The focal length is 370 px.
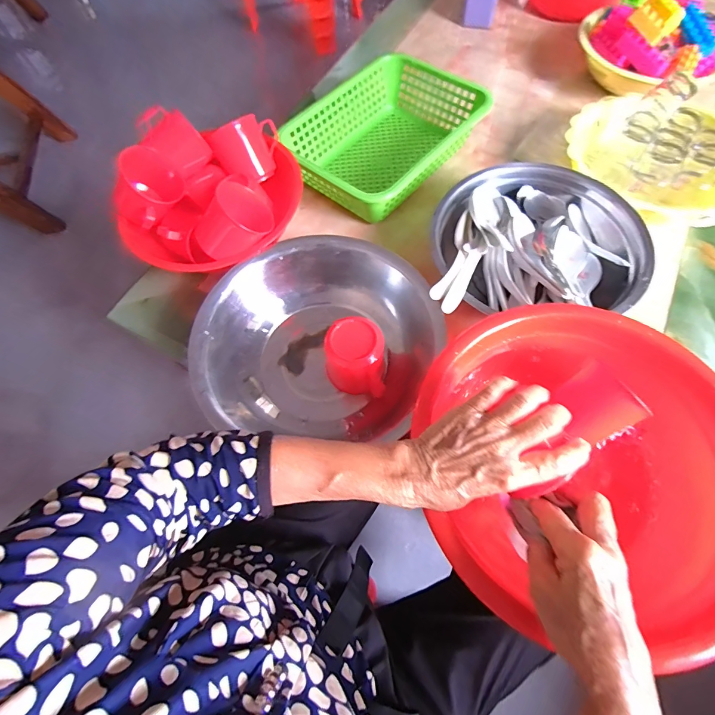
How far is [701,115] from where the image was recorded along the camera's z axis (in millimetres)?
509

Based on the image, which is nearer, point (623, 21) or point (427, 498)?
point (427, 498)

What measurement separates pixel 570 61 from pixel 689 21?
176 millimetres

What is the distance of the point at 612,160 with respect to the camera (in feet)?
1.902

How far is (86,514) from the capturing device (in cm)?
22.2

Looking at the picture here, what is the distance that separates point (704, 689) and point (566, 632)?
93.1 centimetres

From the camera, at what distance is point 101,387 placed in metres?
1.403

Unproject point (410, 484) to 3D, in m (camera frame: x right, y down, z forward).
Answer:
(0.041, 0.097, 0.285)

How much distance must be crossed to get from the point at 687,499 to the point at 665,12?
0.748 metres

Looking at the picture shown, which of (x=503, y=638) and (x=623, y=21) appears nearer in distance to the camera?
(x=503, y=638)

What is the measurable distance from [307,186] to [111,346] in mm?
1219

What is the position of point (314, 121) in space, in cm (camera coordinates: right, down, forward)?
(-6.8, -37.8, 59.5)

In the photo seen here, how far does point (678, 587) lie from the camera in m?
0.313

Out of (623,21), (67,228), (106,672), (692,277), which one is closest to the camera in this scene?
(106,672)

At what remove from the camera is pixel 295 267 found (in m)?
0.485

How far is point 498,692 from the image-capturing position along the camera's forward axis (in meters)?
0.403

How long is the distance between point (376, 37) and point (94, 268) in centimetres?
116.8

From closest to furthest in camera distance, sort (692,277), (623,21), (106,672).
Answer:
(106,672)
(692,277)
(623,21)

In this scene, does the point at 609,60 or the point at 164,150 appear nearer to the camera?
the point at 164,150

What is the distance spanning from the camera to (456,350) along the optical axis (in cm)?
37.9

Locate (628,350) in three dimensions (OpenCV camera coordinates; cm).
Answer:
(28.4, -0.7, 38.9)

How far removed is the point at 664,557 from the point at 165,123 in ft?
2.455

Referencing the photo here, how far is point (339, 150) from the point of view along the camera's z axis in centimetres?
65.4
